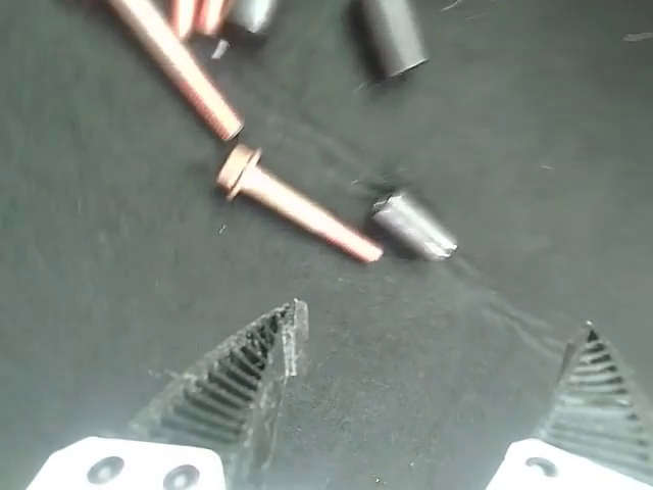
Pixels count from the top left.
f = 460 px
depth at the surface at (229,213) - 19 centimetres
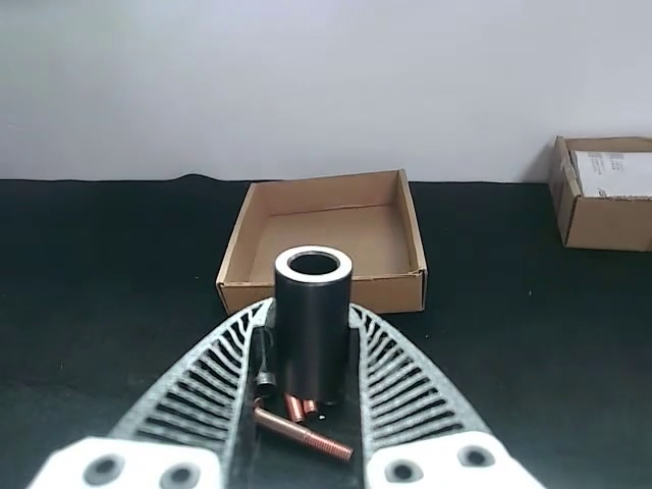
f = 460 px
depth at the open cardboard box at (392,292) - 35 centimetres
